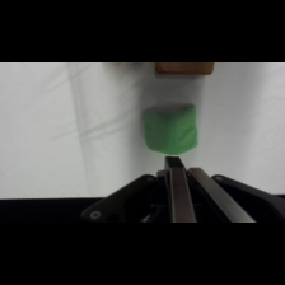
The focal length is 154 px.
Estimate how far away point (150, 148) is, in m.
0.306
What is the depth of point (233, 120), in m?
0.296
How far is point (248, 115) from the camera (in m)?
0.292
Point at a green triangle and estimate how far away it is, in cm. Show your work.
Position in the image: (169, 129)
Edges: (144, 133), (196, 128)
Apparent size = √((196 − 144)² + (133 − 128)²) = 52 px
Real size ≈ 9.7 cm
Depth = focal length × real size / apparent size = 154 × 9.7 / 52 = 28.7 cm
